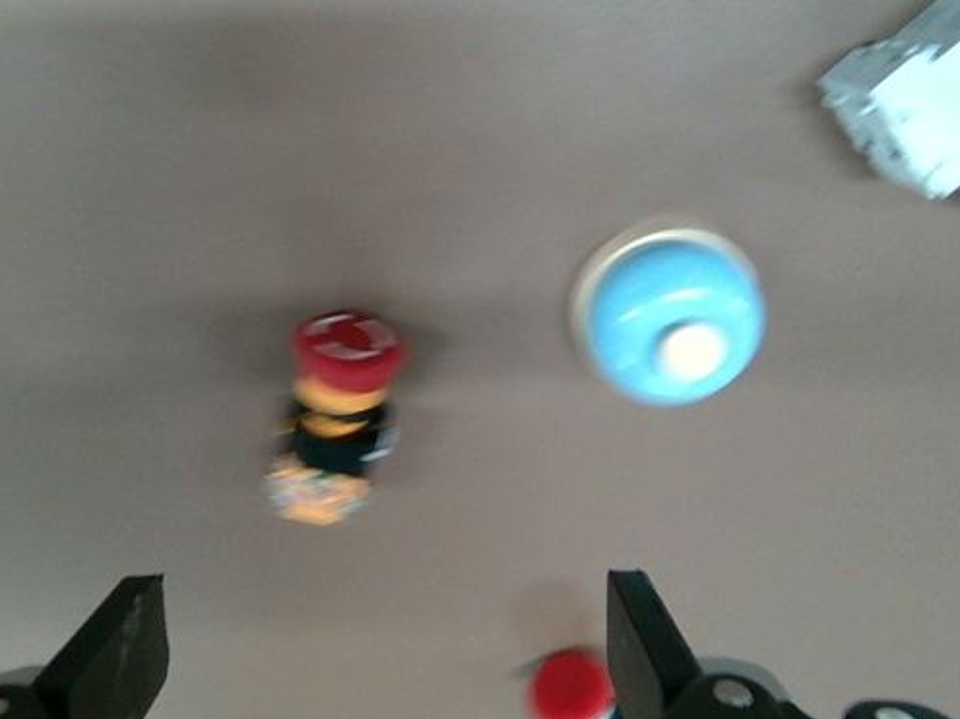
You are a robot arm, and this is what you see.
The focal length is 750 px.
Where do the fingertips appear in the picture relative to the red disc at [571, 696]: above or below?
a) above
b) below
a) above
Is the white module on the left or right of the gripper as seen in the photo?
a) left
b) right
b) right
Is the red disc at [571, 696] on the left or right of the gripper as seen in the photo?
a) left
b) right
b) right
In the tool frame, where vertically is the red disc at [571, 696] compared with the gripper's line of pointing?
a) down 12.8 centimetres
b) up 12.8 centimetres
a) down 12.8 centimetres
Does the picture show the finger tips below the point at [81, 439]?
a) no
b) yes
b) yes
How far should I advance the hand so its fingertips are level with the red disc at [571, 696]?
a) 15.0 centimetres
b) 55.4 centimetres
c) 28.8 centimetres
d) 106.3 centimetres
a) 15.0 centimetres
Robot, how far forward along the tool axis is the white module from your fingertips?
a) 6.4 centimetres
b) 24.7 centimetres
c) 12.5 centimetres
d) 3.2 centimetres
a) 6.4 centimetres
